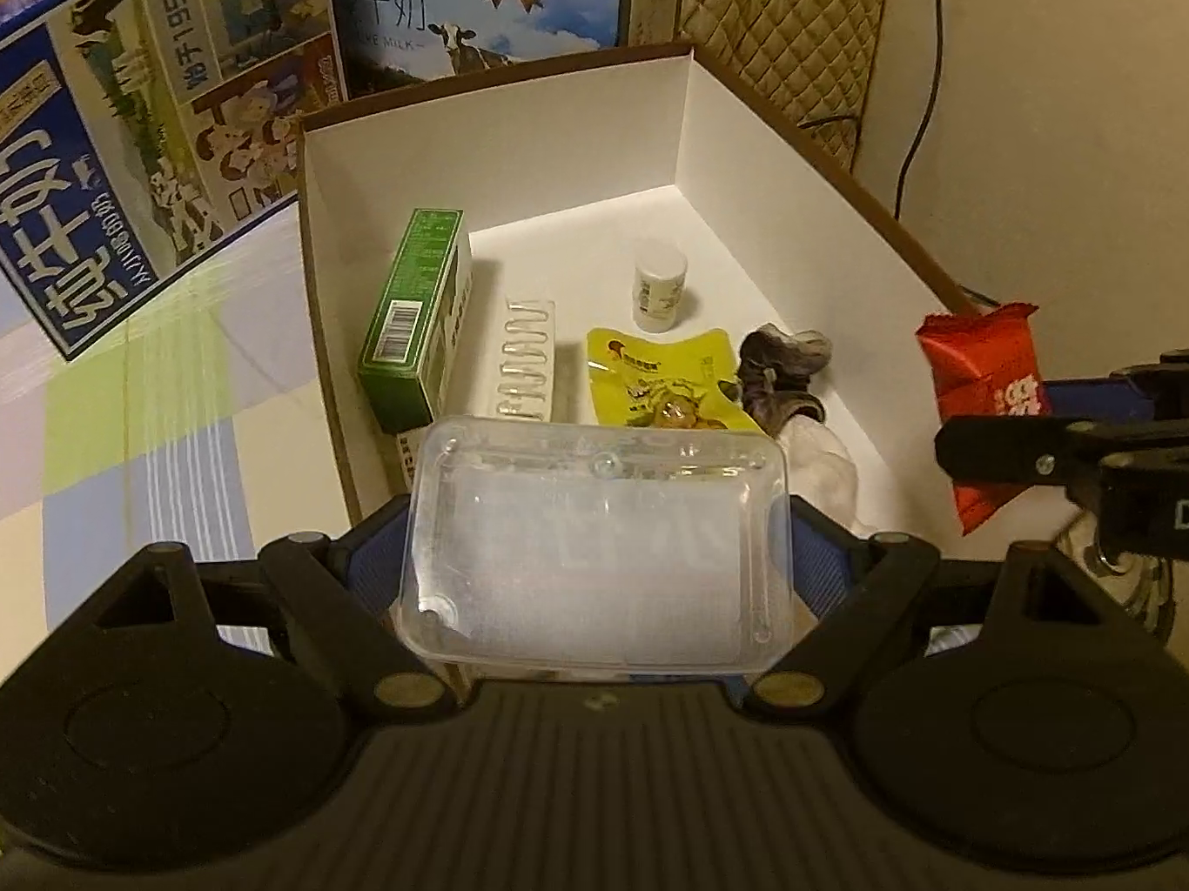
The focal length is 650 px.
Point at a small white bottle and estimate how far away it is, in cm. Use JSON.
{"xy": [661, 283], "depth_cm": 34.4}
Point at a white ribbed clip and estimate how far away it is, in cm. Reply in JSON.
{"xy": [526, 361], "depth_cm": 30.4}
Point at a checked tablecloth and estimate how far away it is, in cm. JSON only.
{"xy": [138, 405], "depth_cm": 32.4}
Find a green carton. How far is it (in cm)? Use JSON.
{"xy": [417, 318], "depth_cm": 30.1}
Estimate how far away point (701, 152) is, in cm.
41.2
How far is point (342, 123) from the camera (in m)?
0.318
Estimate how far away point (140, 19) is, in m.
0.264
